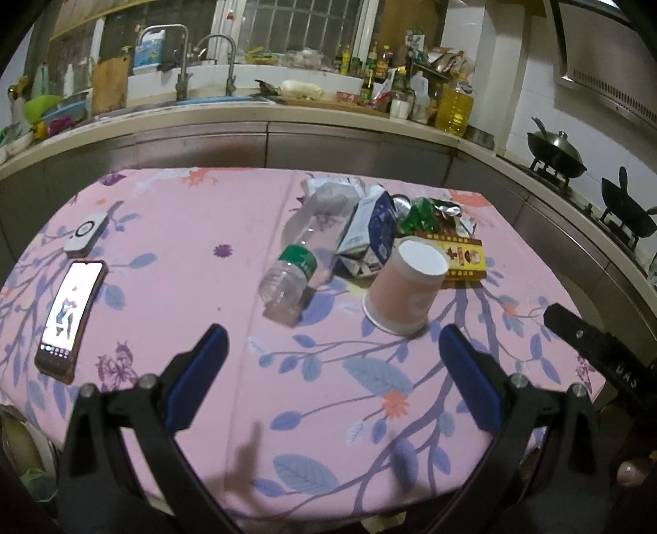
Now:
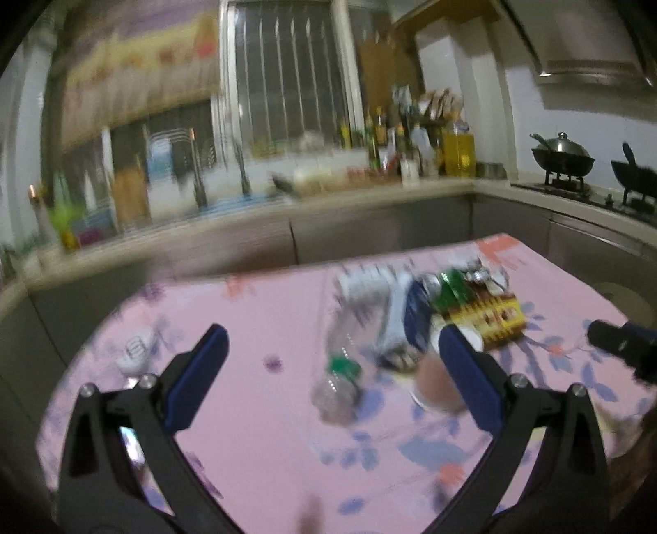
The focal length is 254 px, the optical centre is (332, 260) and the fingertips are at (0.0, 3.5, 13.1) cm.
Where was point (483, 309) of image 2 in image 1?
[449, 243]
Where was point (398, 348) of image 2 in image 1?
[358, 251]
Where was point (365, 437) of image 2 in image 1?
[309, 342]
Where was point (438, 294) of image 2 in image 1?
[405, 216]
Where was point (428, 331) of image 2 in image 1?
[391, 247]
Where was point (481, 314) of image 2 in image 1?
[445, 247]
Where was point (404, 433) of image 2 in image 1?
[350, 346]
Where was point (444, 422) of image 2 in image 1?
[394, 343]
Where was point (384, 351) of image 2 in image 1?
[343, 252]
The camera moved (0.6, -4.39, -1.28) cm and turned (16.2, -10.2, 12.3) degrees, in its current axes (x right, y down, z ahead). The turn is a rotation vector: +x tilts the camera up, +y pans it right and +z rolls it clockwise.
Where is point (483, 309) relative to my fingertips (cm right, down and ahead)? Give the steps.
Same point in image 1: (449, 243)
Lens distortion: too large to triangulate
Depth: about 29.3 cm
Right of the camera: about 20.4 cm
Down from the camera: about 6.7 cm
Offset = (right, down, depth) - fingertips = (20.4, 6.7, 29.3) - (0.0, 3.5, 13.1) = (20.4, 3.2, 16.2) cm
Between the fingers? no
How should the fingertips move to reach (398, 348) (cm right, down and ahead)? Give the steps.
Same point in image 1: (358, 251)
Lens distortion: too large to triangulate
Depth: about 26.7 cm
Right of the camera: about 7.5 cm
Down from the camera: about 10.0 cm
Offset = (right, down, depth) - fingertips = (7.5, 10.0, 26.7) - (0.0, 3.5, 13.1) = (7.5, 6.5, 13.6) cm
Between the fingers? no
